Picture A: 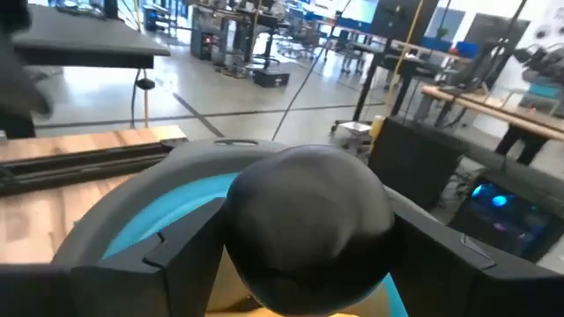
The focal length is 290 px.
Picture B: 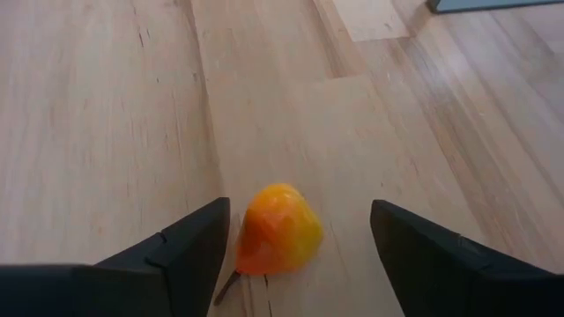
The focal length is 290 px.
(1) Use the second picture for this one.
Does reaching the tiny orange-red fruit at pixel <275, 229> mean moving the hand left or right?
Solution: left
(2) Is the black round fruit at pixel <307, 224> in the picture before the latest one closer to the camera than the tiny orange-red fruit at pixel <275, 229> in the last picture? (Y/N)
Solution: Y
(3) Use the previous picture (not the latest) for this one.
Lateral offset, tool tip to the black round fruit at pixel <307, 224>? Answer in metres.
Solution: 0.003 metres left
